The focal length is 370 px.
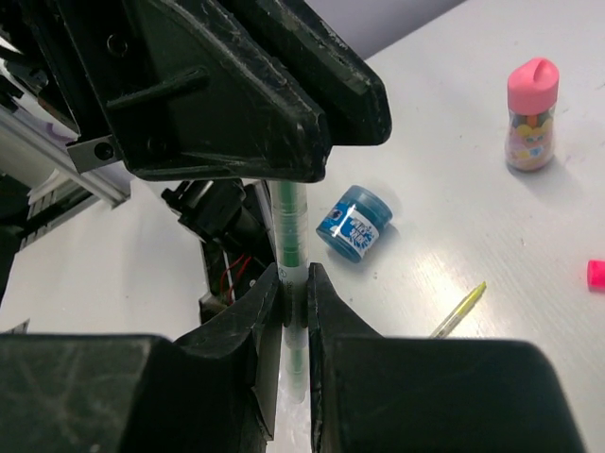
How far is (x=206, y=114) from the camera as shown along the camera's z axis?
8.9 cm

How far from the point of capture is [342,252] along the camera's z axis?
1.440ft

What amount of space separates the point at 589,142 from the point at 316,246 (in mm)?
339

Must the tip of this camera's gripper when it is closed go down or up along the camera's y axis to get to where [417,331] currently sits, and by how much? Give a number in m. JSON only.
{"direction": "down", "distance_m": 0.093}

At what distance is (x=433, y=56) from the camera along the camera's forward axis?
23.14 inches

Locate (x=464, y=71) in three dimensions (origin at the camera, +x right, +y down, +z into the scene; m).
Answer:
(0.227, -0.226, 0.544)

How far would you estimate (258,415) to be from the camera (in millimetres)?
82

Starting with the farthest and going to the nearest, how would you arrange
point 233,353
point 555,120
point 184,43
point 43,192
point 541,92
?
point 43,192 > point 555,120 > point 541,92 > point 184,43 > point 233,353

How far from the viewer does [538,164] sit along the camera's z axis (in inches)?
15.98

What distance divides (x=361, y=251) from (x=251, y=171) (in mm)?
349

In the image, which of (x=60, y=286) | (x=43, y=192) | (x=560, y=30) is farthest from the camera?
(x=43, y=192)

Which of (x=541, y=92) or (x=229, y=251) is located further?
(x=229, y=251)

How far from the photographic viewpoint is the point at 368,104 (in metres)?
0.072

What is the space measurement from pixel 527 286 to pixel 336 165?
0.983 ft

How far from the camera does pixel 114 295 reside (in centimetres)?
60.9

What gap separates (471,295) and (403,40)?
0.477 metres

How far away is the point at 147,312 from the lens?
0.559m

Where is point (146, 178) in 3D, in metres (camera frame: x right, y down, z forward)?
(-0.051, -0.014, 0.114)

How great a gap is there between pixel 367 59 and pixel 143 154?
626mm

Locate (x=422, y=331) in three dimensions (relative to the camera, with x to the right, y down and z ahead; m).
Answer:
(0.115, 0.112, 0.383)

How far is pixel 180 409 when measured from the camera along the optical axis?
4.3 centimetres

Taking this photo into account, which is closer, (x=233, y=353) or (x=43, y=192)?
(x=233, y=353)

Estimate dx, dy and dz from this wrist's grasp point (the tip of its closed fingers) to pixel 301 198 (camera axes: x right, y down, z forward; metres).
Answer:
(0.003, -0.026, -0.044)

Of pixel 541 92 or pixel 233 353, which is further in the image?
pixel 541 92

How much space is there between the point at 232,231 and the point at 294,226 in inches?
14.85

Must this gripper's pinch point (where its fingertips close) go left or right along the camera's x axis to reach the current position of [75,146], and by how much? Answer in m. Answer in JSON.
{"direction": "left", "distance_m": 0.070}

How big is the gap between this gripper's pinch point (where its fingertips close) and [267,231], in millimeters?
377
